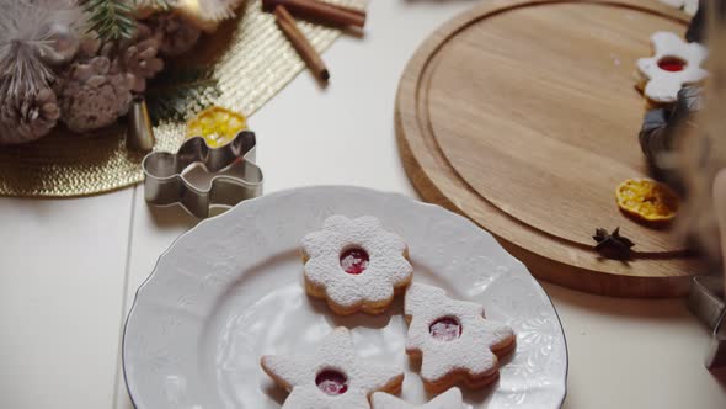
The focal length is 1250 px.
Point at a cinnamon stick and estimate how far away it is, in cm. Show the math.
Position in the image: (300, 42)
Opposite edges: (276, 6), (326, 80)
Apparent span = √((326 - 276)² + (80 - 6)²) = 89 px
Actual span ≈ 5.9 cm
Distance from the camera = focal length × actual span / apparent span = 1250 × 5.9 / 89 = 82.9 cm
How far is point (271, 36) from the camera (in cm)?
82.8
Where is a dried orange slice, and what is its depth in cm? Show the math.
Position in the image: (217, 126)
Opposite edges: (187, 128), (246, 122)
Apparent span = √((246 - 187)² + (128 - 122)²) = 59 px
Actual span ≈ 3.6 cm
Distance from the camera = focal length × actual span / apparent span = 1250 × 3.6 / 59 = 76.3 cm
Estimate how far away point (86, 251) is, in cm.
69.3
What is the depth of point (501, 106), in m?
0.785
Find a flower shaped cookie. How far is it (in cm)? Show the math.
Position in the image: (355, 265)
Opposite edges: (303, 250), (410, 280)
Apparent span = √((410 - 303)² + (280 - 250)²) = 111 px
Actual span ≈ 5.9 cm
Distance from the camera = focal length × actual span / apparent span = 1250 × 5.9 / 111 = 66.4 cm
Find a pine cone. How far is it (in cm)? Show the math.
Position in the image: (94, 94)
Opposite edges: (63, 121), (121, 69)
Apparent span = √((121 - 63)² + (121 - 69)²) = 78 px
Actual span ≈ 4.5 cm
Distance from the camera = focal length × actual span / apparent span = 1250 × 4.5 / 78 = 72.1 cm
